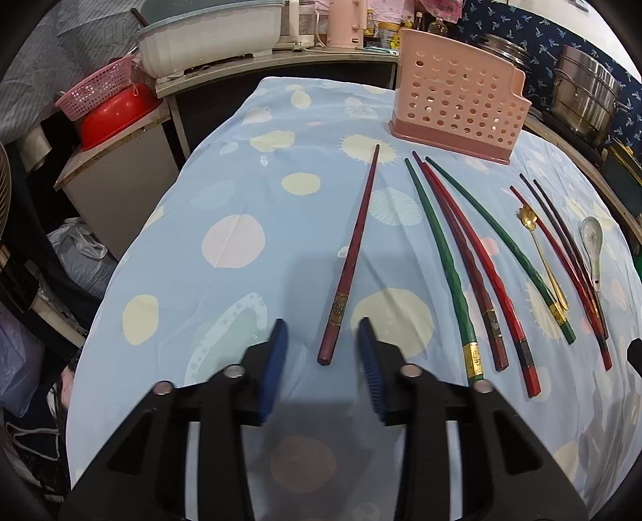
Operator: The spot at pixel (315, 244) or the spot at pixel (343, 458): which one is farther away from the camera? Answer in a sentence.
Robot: Depth comparison of the spot at pixel (315, 244) and the spot at pixel (343, 458): the farther is the spot at pixel (315, 244).
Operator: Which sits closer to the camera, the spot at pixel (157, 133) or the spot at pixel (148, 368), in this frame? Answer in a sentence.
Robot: Between the spot at pixel (157, 133) and the spot at pixel (148, 368), the one more in the foreground is the spot at pixel (148, 368).
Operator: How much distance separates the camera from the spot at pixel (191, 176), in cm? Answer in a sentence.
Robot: In this image, the depth of the spot at pixel (191, 176) is roughly 21.9 centimetres.
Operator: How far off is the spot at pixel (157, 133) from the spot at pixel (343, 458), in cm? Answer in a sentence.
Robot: The spot at pixel (157, 133) lies at a distance from the spot at pixel (343, 458) of about 67.2 centimetres.
